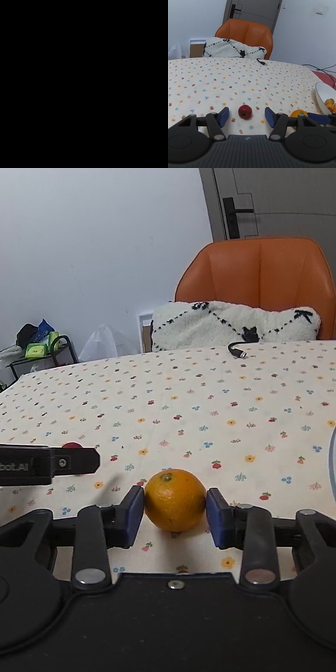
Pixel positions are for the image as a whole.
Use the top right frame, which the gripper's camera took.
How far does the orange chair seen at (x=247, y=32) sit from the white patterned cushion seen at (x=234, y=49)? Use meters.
about 0.236 m

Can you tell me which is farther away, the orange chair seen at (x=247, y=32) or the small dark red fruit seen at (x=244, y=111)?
the orange chair

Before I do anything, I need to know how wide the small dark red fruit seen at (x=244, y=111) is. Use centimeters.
about 2.4 cm

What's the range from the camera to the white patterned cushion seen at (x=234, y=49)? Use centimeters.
about 66.5 cm

